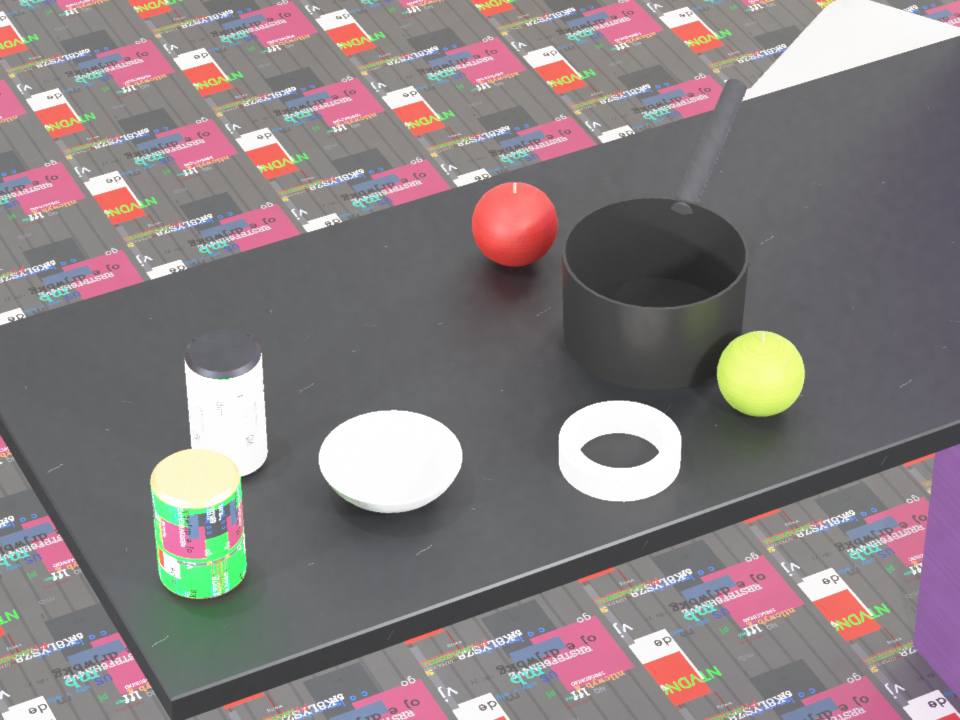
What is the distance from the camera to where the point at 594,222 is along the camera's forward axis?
114.72 inches

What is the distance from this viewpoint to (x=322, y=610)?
8.639 ft

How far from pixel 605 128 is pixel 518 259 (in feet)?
6.018

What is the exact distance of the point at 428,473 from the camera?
275.9cm

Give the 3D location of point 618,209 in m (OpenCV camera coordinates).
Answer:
(0.129, -0.140, 2.922)

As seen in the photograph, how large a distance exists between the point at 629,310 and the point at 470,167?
6.300 ft

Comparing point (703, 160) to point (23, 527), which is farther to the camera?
point (23, 527)

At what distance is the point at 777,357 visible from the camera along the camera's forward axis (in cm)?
278.3

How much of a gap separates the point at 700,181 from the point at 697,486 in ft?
1.095

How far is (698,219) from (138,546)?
0.617 metres

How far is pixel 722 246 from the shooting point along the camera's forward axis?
9.562 feet

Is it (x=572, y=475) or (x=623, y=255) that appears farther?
(x=623, y=255)

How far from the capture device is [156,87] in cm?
486.5

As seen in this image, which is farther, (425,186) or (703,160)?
(425,186)

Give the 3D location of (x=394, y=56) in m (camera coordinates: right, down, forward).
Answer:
(-0.134, -0.475, 4.929)

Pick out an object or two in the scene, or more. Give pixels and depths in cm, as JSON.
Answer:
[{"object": "bowl", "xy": [390, 460], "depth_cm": 277.4}]

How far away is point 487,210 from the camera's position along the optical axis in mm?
2959

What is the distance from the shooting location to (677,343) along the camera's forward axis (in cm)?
282.1
